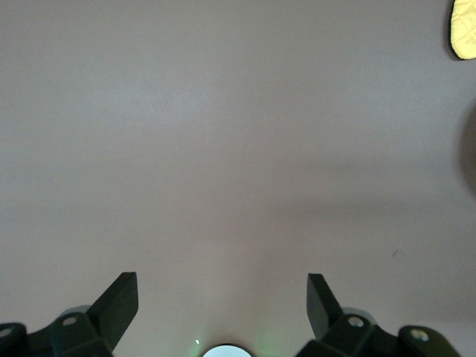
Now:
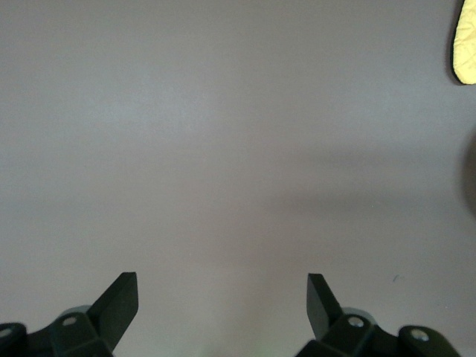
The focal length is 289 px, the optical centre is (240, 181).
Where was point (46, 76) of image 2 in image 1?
[54, 56]
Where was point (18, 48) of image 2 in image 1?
[27, 28]
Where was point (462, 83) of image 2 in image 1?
[460, 58]
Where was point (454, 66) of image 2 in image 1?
[452, 41]
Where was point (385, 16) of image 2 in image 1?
out of view
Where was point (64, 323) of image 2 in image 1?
on the gripper
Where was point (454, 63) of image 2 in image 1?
[452, 38]
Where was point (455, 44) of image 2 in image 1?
[453, 19]
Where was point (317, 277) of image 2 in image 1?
on the gripper
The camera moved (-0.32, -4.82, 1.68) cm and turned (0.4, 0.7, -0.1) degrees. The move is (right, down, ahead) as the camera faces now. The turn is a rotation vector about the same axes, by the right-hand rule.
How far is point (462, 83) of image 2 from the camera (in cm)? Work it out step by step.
In image 1: (460, 58)
Lens distortion: small
Without the rotation = (460, 58) rotated by (-0.4, -0.7, 0.1) degrees = (454, 62)
Disparity in y = 62 − 83 = -21 px
Pixels from centre = 62 − 181 = -119 px
Depth = (focal length × move down − pixels from centre × move ahead) / disparity = (289 × (-4.82) − (-119) × 1.68) / (-21) = (-1392.98 − (-199.92)) / (-21) = -1193.06 / (-21) = 56.8 cm
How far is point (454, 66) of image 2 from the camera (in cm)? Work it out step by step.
In image 1: (452, 41)
Lens distortion: small
Without the rotation = (452, 41) rotated by (-0.4, -0.7, 0.1) degrees = (446, 45)
Disparity in y = 45 − 66 = -21 px
Pixels from centre = 45 − 181 = -136 px
Depth = (focal length × move down − pixels from centre × move ahead) / disparity = (289 × (-4.82) − (-136) × 1.68) / (-21) = (-1392.98 − (-228.48)) / (-21) = -1164.5 / (-21) = 55.5 cm
